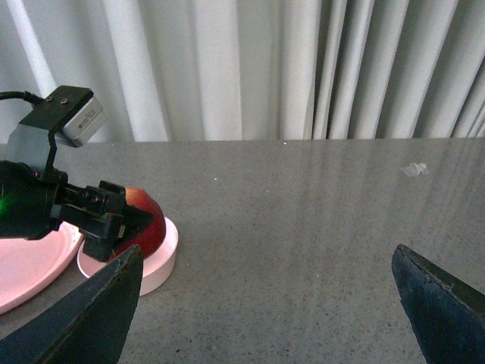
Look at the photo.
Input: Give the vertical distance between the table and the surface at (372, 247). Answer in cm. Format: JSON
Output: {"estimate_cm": 0.0}
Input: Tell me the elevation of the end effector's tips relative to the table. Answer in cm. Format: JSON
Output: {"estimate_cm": 23.2}
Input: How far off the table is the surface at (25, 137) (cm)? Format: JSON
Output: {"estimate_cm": 21.4}
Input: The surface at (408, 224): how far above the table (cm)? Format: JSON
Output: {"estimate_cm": 0.0}
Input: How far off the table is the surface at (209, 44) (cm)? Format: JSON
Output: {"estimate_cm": 22.0}
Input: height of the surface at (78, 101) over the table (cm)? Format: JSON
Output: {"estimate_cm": 23.4}
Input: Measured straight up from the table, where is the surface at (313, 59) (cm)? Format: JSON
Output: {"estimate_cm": 19.4}
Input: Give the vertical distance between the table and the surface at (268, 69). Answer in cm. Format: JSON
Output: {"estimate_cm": 17.0}
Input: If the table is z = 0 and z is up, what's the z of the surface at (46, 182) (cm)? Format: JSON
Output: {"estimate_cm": 18.4}
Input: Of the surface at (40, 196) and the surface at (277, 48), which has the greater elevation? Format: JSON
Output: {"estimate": "surface at (277, 48)"}
